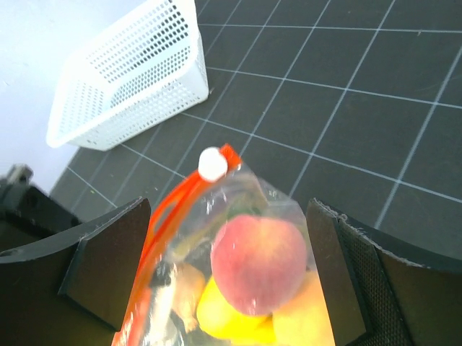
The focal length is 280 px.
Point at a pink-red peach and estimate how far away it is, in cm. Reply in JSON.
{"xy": [258, 252], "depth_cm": 20.1}
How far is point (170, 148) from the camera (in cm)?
51.7
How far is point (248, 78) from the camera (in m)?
0.494
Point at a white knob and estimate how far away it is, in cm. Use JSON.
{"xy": [212, 169], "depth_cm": 15.6}
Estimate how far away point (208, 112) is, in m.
0.508
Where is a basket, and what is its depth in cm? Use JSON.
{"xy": [138, 75], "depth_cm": 66.3}
